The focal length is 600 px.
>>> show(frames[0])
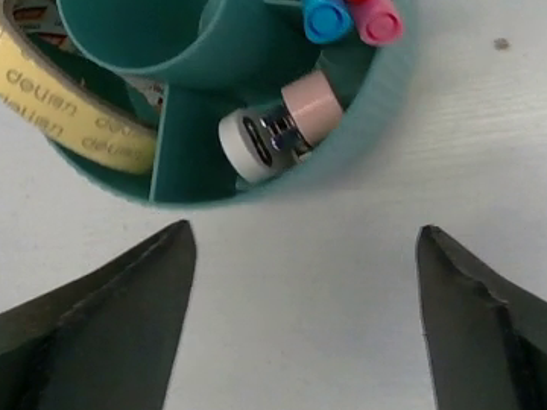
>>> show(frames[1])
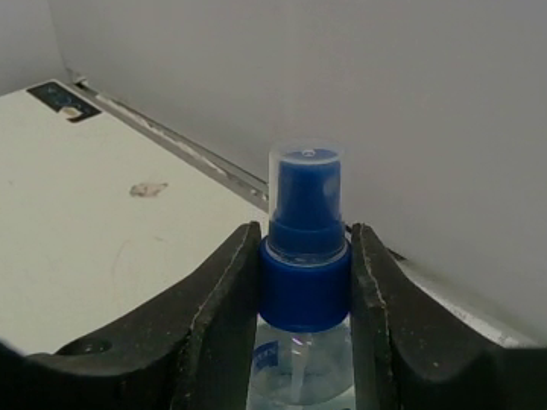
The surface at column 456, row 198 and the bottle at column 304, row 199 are 317 mm apart.
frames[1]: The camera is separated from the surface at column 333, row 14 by 423 mm.
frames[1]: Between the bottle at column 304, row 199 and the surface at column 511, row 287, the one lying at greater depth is the surface at column 511, row 287.
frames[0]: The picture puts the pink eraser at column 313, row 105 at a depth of 192 mm.
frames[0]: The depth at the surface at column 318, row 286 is 293 mm.
